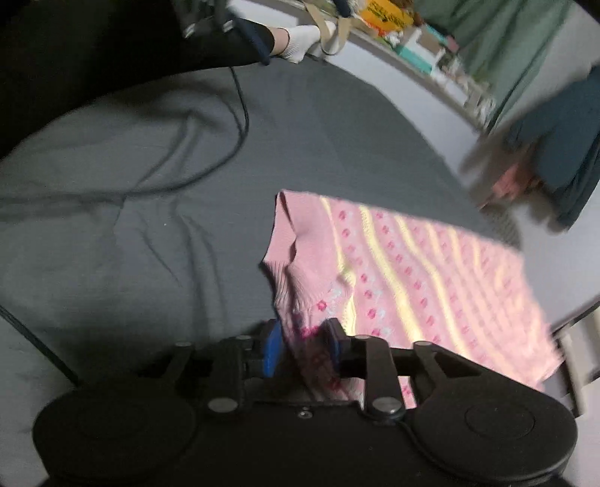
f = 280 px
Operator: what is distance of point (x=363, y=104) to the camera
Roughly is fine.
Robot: 61 centimetres
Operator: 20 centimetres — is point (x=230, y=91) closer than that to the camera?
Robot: No
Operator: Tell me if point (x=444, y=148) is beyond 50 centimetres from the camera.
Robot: Yes
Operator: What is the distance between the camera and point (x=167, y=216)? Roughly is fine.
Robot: 20 centimetres
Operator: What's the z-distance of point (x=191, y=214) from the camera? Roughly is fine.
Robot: 21 centimetres
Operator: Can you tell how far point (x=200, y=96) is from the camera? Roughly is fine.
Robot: 32 centimetres
